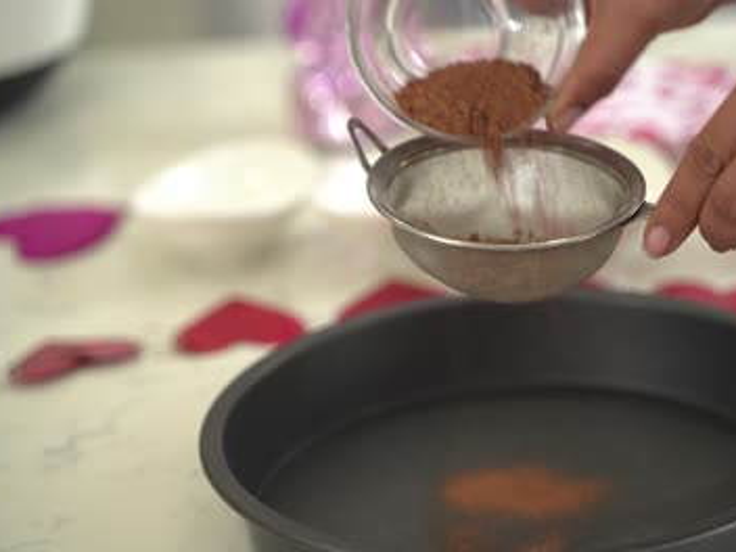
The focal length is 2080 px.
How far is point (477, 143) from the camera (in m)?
0.69
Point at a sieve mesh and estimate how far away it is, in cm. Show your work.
Pixel: (507, 195)
Edge pixels: (383, 193), (628, 197)
Apparent size = √((628 − 383)² + (197 − 193)²) = 245 px
Real size ≈ 8.4 cm
Depth = focal length × real size / apparent size = 2080 × 8.4 / 245 = 71.3 cm
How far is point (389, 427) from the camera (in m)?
0.73
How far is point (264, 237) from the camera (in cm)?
85.2
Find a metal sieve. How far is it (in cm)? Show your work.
Pixel: (504, 210)
Edge pixels: (369, 195), (647, 212)
Apparent size = √((647 − 369)² + (212 − 195)²) = 279 px
Real size ≈ 9.4 cm
Depth = focal length × real size / apparent size = 2080 × 9.4 / 279 = 70.1 cm
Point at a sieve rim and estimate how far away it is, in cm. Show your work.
Pixel: (534, 141)
Edge pixels: (369, 182), (645, 185)
Apparent size = √((645 − 369)² + (185 − 182)²) = 276 px
Real size ≈ 9.3 cm
Depth = focal length × real size / apparent size = 2080 × 9.3 / 276 = 70.1 cm
